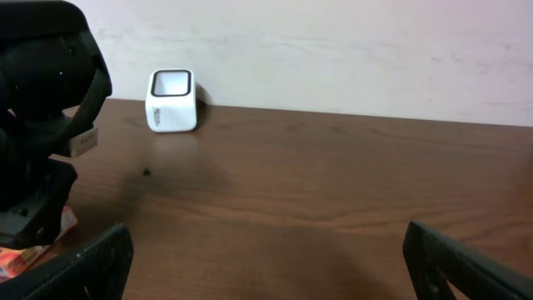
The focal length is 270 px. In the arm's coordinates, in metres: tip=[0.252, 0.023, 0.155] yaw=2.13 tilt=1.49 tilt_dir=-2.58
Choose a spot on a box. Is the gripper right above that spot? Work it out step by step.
Box: pixel (17, 259)
Going straight down, the gripper lands: below the image
Gap right in the image ~ -0.227 m
Gap up in the image ~ 0.099 m
Image right, in the arm's axes = (cos(yaw), sin(yaw)) = (cos(2.13), sin(2.13)) = (-0.531, 0.848)
Image up, in the arm's axes = (-sin(yaw), cos(yaw)) = (-0.848, -0.531)
Move = gap right * image right + gap up * image up = -0.227 * (-0.531, 0.848) + 0.099 * (-0.848, -0.531) = (0.037, -0.245) m
Target = tip + move = (0.252, 0.023) + (0.037, -0.245) = (0.289, -0.222) m
Length of the move = sqrt(0.037**2 + (-0.245)**2) = 0.248 m
Lined up (within 0.02 m)? 0.248 >= 0.02, so no
